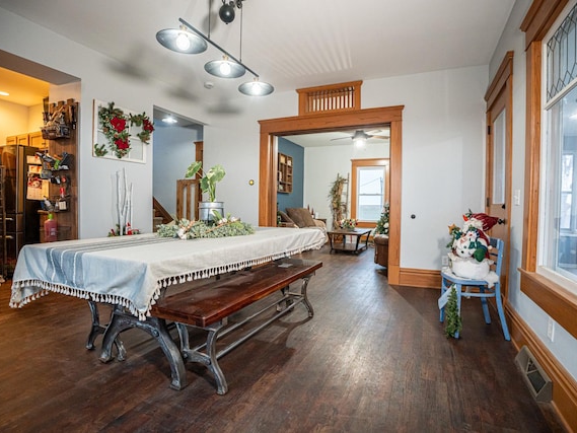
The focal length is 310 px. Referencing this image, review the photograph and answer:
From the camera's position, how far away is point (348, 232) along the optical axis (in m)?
6.60

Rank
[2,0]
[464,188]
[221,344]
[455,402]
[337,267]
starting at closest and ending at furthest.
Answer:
1. [455,402]
2. [221,344]
3. [2,0]
4. [464,188]
5. [337,267]

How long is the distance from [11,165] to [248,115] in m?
3.42

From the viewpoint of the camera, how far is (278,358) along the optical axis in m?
2.09

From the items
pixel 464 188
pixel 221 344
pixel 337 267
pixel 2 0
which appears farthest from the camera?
pixel 337 267

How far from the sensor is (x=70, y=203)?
366 centimetres

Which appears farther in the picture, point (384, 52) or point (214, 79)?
point (214, 79)

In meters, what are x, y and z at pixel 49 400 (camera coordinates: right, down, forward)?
(-1.25, 0.96, 1.66)

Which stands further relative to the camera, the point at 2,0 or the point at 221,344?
the point at 2,0

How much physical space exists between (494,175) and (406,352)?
232 cm

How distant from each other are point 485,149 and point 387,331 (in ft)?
8.45

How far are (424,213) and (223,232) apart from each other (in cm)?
276

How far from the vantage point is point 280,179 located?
725 cm

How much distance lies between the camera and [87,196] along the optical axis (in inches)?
145

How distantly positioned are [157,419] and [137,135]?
3.73 meters

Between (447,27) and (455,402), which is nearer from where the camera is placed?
(455,402)

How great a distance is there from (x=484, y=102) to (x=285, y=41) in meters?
2.48

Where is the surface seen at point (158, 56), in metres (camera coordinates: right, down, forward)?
(-1.54, -1.92, 3.74)

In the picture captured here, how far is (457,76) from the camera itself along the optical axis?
3753 mm

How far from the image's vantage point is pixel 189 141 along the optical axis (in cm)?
704

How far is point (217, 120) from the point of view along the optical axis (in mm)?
5342

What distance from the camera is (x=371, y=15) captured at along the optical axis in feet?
9.15

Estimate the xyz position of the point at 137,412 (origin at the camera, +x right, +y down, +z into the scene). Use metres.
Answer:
(-0.75, 0.97, 1.55)
